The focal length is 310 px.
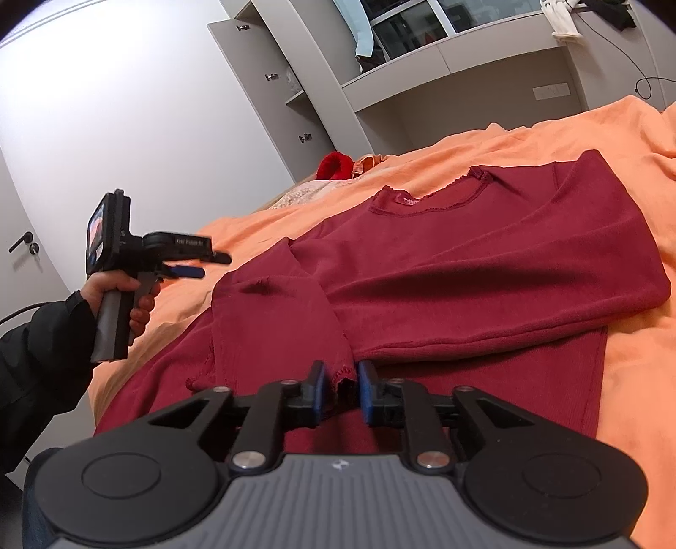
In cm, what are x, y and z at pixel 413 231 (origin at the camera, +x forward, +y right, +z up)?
(30.6, 7.1, 6.2)

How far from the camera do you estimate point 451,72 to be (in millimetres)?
1277

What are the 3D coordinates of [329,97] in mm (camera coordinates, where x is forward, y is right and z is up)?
(1766, -89, 1283)

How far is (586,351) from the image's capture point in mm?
119

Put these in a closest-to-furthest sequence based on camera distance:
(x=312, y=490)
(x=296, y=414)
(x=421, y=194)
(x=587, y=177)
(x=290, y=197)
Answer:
(x=312, y=490) → (x=296, y=414) → (x=587, y=177) → (x=421, y=194) → (x=290, y=197)

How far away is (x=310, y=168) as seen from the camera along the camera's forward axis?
2.209 m

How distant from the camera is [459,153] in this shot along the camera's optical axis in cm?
49.9

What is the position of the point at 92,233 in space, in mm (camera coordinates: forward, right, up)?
(312, -332, 80)

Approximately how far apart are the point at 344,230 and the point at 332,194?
25.6 centimetres

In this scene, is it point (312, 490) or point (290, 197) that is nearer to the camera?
point (312, 490)

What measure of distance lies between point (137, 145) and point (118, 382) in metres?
1.685

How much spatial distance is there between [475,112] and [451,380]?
7.287 feet

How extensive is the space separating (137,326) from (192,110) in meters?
1.866

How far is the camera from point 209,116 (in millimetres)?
1659

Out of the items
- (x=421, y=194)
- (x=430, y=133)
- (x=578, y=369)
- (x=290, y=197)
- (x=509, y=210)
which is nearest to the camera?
(x=578, y=369)

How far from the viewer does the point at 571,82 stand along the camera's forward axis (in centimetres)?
120.7

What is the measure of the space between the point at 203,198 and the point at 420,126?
1.607 meters

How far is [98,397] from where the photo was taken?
340mm

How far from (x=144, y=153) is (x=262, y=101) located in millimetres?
934

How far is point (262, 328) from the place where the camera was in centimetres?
21.8

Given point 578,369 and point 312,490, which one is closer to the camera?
point 312,490

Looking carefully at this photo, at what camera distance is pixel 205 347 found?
0.918 ft

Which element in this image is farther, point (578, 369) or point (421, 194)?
point (421, 194)
